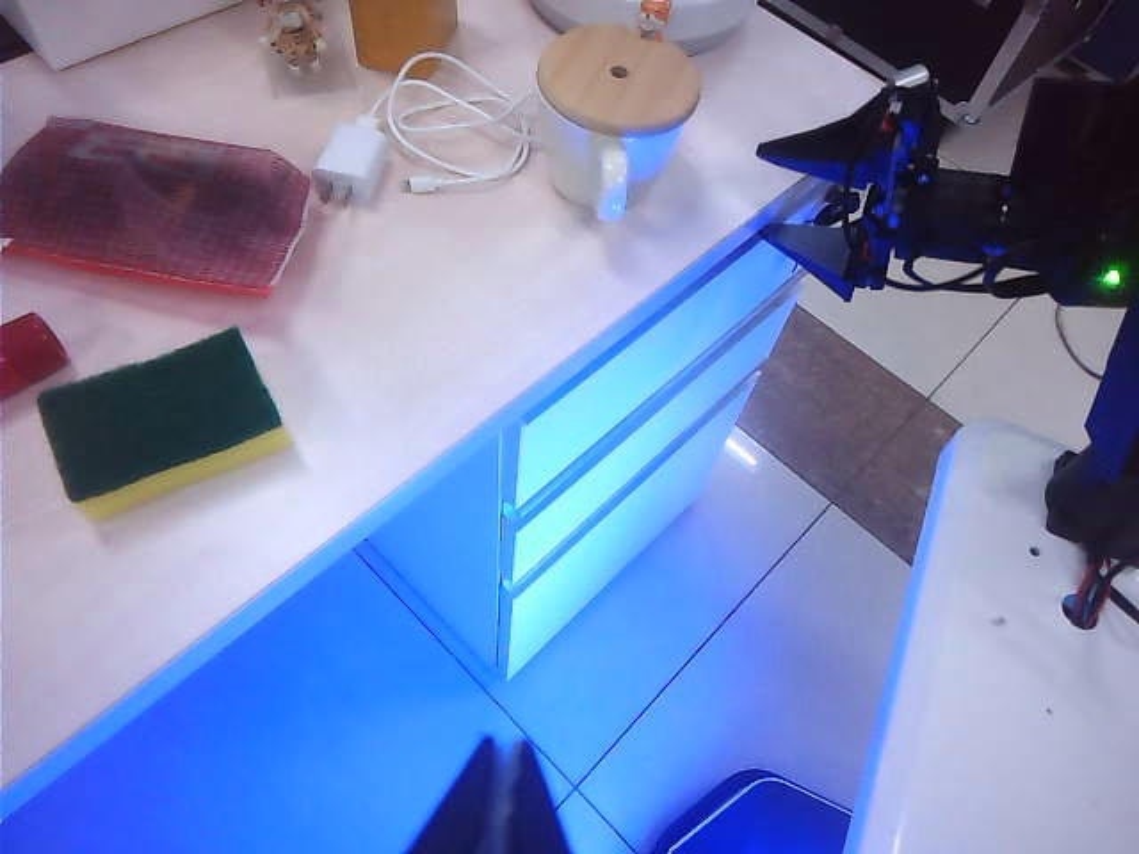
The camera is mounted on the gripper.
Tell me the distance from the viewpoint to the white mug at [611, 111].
The camera is 49.3 centimetres from the white mug at [611, 111].
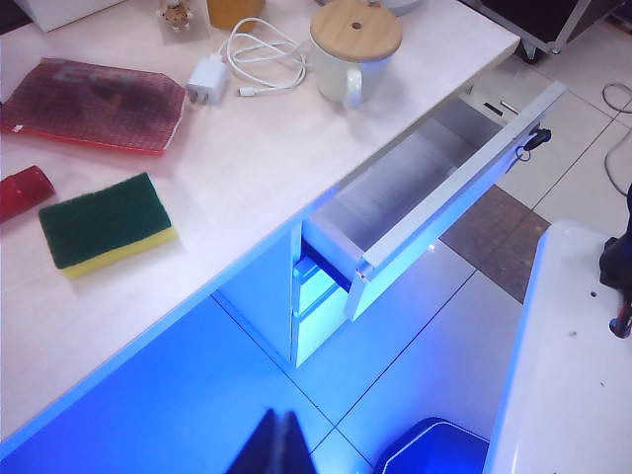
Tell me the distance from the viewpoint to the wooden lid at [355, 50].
The camera is 48.5 centimetres from the wooden lid at [355, 50].
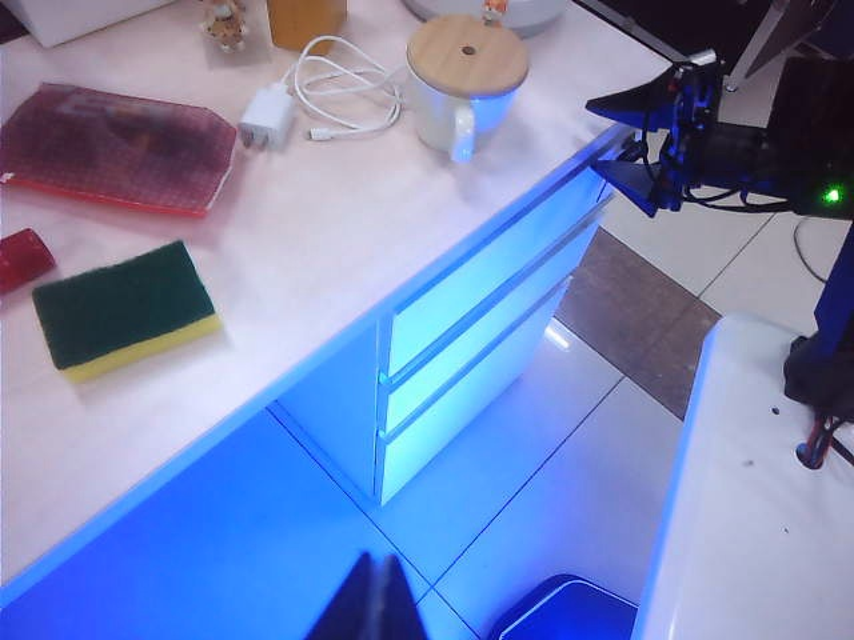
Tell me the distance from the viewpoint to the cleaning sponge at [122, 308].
The camera is 41.0 centimetres from the cleaning sponge at [122, 308].
